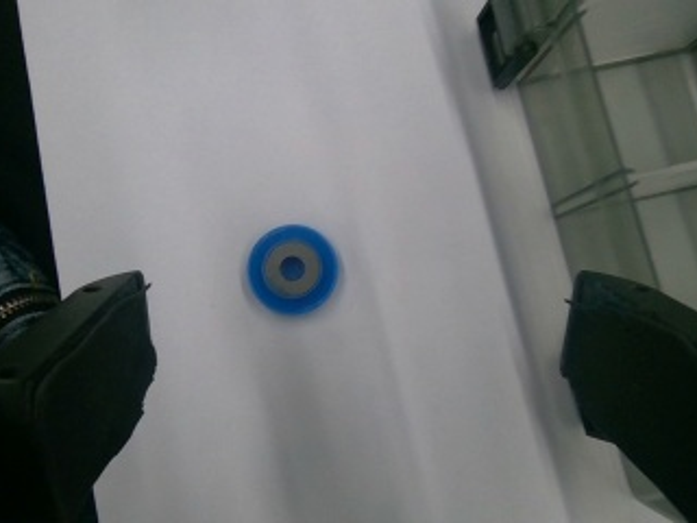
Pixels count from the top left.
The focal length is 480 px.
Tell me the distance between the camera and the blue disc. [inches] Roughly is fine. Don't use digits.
six inches
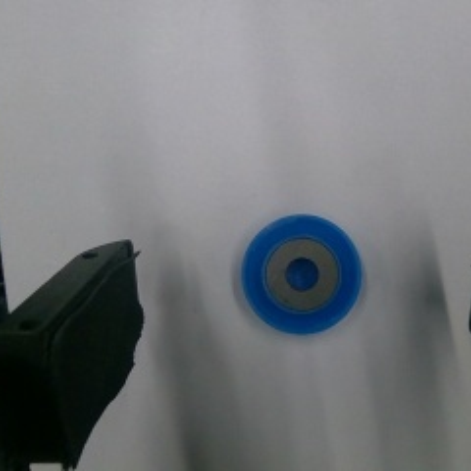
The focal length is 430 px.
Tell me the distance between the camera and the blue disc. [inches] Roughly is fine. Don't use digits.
four inches
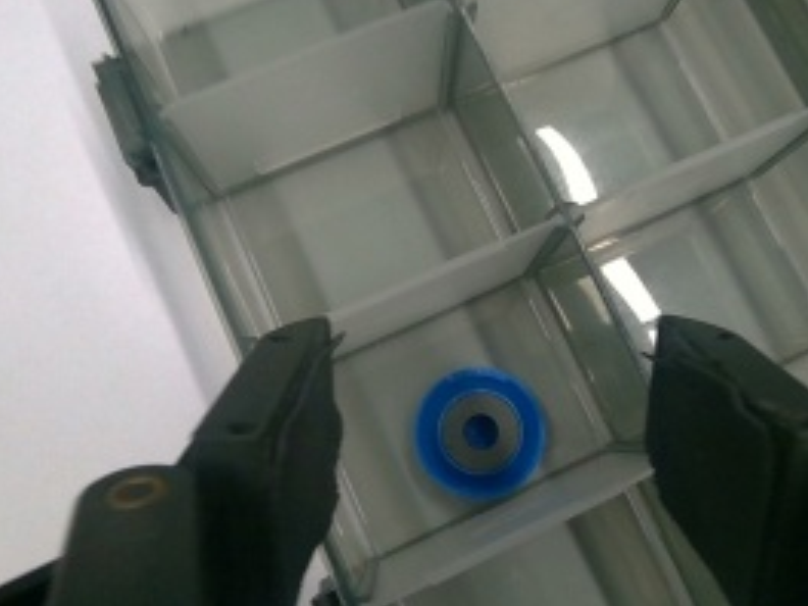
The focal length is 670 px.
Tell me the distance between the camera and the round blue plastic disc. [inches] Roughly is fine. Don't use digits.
six inches
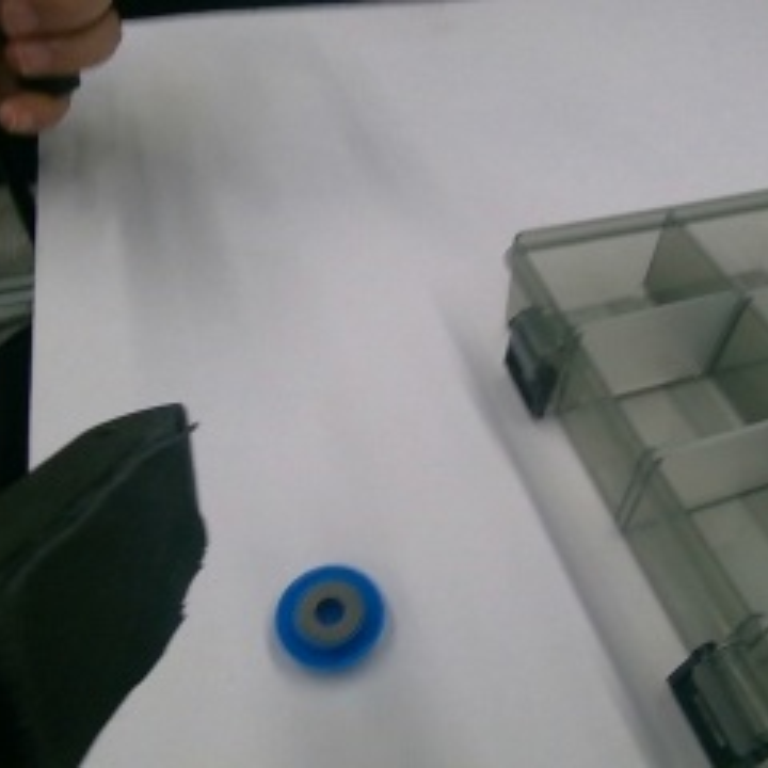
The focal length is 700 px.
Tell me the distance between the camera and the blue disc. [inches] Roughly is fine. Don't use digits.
seven inches
